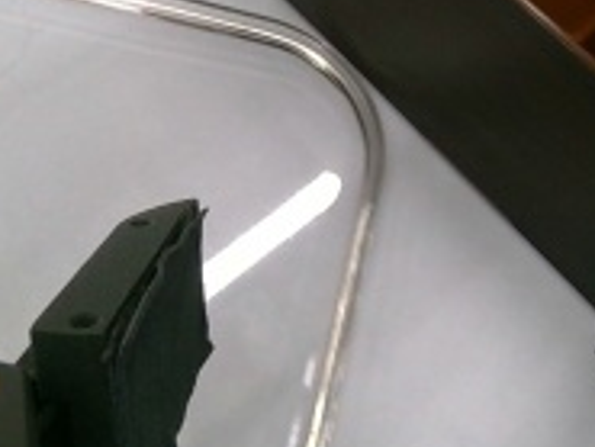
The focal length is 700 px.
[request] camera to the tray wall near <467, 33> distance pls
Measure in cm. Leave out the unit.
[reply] 14.4
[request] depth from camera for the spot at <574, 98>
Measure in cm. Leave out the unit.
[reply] 13.1
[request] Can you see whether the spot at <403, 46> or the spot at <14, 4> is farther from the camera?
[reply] spot at <14, 4>
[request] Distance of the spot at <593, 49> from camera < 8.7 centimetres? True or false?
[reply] False.
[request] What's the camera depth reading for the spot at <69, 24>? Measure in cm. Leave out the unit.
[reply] 19.4
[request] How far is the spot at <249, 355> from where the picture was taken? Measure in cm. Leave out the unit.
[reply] 16.3
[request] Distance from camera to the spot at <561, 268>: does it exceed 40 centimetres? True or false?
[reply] False.
